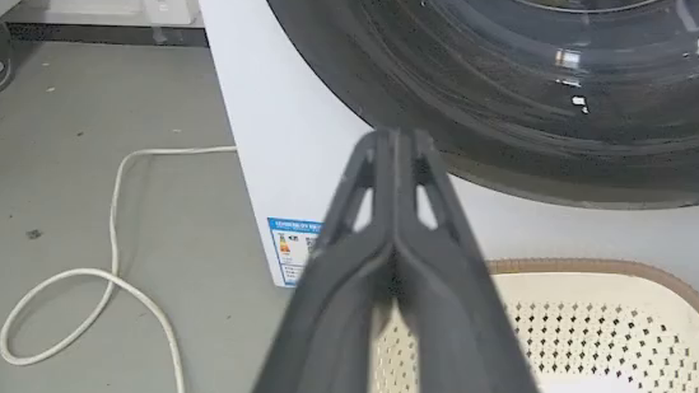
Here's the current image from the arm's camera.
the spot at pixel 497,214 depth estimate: 23 inches
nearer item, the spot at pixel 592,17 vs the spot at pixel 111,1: the spot at pixel 592,17
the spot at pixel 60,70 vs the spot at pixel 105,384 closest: the spot at pixel 105,384
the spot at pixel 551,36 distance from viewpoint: 18 inches
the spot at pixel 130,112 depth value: 43 inches
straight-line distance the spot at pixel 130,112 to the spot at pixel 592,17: 33 inches
